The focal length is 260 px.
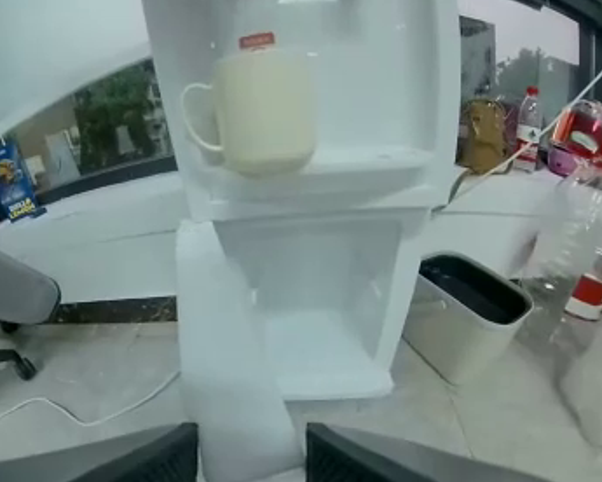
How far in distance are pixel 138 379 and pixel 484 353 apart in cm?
77.1

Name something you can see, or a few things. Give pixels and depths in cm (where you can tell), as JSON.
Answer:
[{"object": "small bin", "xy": [472, 309]}, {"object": "cream mug", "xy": [264, 103], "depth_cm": 19.7}]

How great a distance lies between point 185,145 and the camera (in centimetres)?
25.5

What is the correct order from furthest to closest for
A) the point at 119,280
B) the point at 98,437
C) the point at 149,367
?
the point at 119,280 > the point at 149,367 > the point at 98,437

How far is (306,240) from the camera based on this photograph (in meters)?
0.517

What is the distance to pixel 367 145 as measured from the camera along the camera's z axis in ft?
0.978

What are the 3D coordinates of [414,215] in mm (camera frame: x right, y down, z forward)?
(151, -36, 354)

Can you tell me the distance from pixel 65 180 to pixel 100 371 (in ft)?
2.815

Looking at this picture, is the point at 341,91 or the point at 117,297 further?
the point at 117,297

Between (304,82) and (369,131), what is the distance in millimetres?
110

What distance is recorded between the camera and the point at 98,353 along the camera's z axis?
0.567 m

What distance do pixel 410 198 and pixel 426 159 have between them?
1.74 inches

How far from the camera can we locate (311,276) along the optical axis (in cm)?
55.9

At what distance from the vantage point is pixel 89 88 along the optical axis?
72.3 cm

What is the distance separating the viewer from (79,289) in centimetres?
62.5

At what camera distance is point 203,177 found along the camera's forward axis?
0.888ft

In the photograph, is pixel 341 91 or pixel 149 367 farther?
pixel 149 367

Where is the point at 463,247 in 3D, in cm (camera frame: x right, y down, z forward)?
(41.8, 0.2, 65.4)
